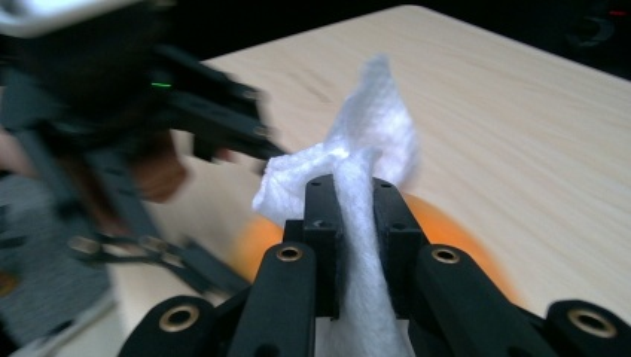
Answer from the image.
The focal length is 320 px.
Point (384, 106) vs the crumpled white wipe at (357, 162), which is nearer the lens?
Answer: The crumpled white wipe at (357, 162).
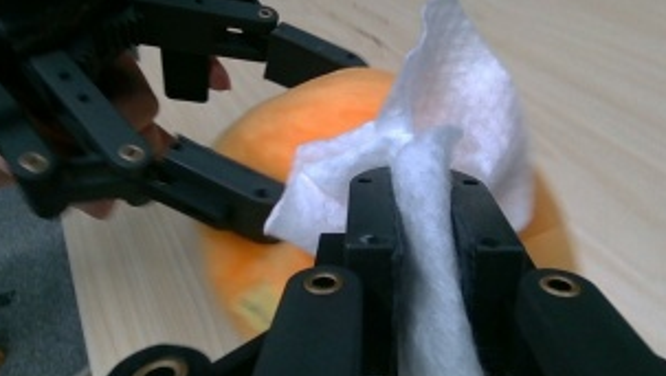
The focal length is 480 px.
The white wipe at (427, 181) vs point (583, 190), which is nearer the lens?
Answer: The white wipe at (427, 181).
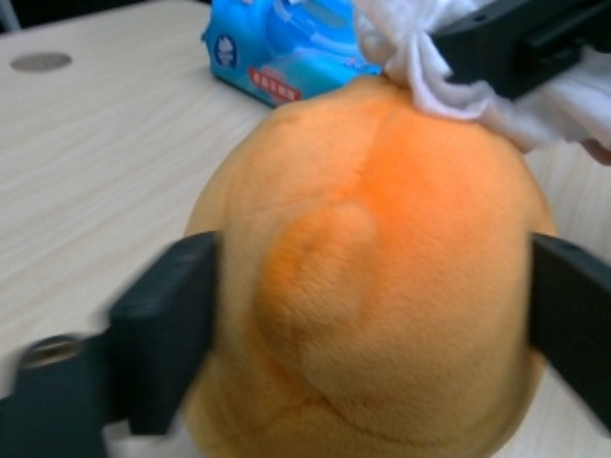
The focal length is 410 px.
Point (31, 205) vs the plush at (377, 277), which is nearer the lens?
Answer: The plush at (377, 277).
